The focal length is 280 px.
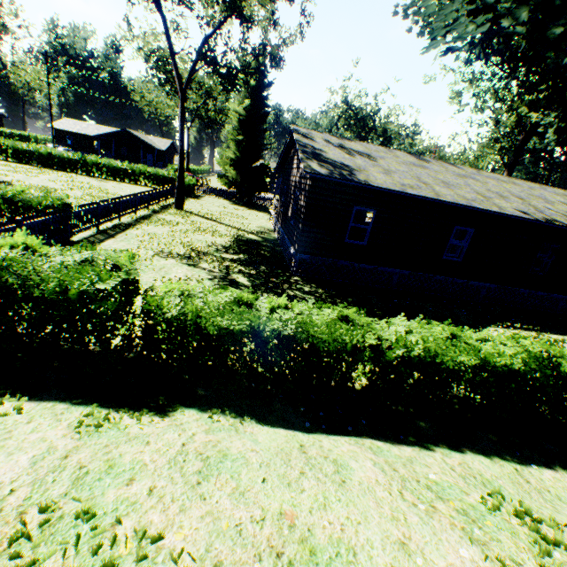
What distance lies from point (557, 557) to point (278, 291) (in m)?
8.99

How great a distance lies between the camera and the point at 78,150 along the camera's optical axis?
187 ft

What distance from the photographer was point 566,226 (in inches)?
484

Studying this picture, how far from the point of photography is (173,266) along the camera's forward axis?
1137 cm

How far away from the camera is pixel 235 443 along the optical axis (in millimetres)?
3871

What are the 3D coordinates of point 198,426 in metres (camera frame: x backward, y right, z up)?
(-4.11, -1.23, -2.07)

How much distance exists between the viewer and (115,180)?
3300cm

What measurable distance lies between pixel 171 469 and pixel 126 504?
51 centimetres

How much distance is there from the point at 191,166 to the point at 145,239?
55.6m

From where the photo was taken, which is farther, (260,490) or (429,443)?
(429,443)

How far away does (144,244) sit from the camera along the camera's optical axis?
13180mm

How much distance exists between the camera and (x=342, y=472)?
11.1 feet

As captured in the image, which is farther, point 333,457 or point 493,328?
point 493,328

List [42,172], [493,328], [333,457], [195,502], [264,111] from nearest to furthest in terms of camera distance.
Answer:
[195,502], [333,457], [493,328], [42,172], [264,111]

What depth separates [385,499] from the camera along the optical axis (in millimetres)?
3129

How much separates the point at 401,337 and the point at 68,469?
16.6 feet

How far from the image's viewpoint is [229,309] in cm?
513

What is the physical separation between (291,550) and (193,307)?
11.8ft

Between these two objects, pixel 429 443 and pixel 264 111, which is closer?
pixel 429 443

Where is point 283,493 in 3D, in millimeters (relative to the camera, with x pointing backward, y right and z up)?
(-2979, 5, -2211)

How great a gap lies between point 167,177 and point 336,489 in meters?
36.7

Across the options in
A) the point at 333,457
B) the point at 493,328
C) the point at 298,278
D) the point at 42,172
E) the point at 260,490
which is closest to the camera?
the point at 260,490

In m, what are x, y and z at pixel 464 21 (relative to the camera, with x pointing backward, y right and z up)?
(-7.58, 4.85, 7.00)
